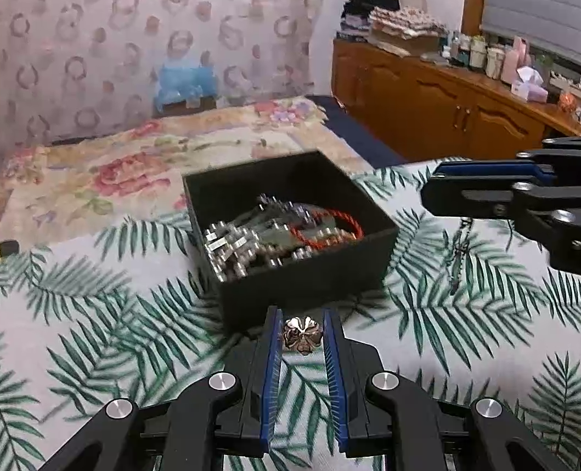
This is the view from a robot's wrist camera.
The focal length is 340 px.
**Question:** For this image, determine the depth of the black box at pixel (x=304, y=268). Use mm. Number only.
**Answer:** 205

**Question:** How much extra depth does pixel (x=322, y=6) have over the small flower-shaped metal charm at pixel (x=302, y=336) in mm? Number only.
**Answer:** 1679

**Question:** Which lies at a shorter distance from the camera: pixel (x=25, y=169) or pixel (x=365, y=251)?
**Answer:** pixel (x=365, y=251)

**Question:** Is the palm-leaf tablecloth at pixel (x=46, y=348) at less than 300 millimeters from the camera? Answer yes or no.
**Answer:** yes

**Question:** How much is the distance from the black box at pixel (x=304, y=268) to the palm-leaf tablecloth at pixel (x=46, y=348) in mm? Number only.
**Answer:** 205

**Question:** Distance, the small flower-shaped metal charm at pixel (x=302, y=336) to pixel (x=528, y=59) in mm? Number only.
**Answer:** 1638

